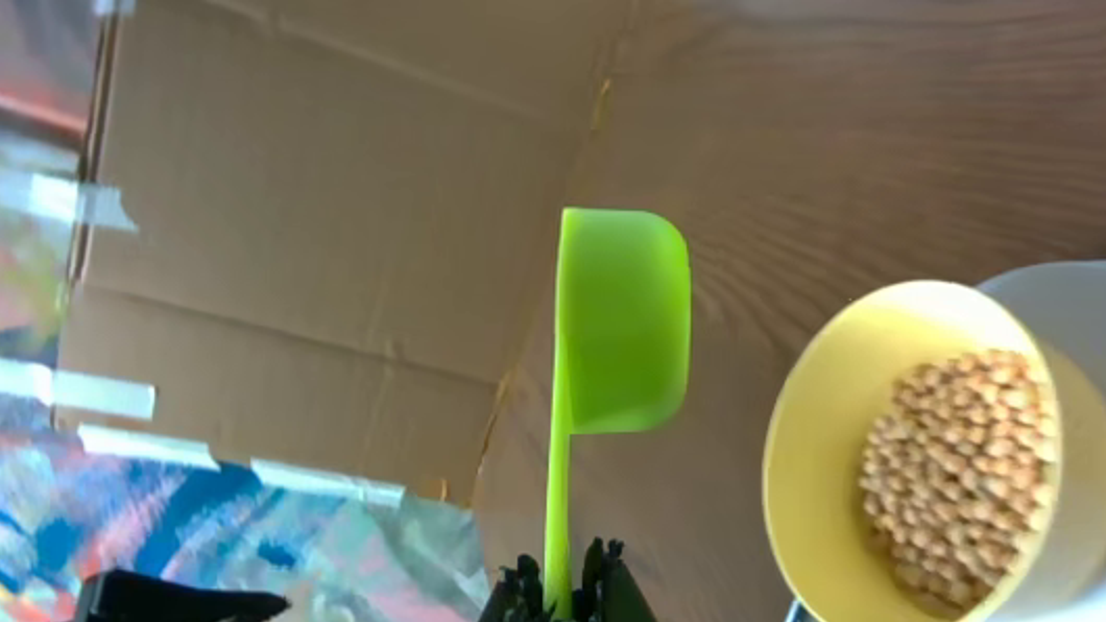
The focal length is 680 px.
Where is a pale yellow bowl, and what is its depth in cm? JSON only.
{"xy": [923, 322], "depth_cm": 24.0}
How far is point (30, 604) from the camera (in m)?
1.01
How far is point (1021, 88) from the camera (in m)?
0.30
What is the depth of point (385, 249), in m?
0.93
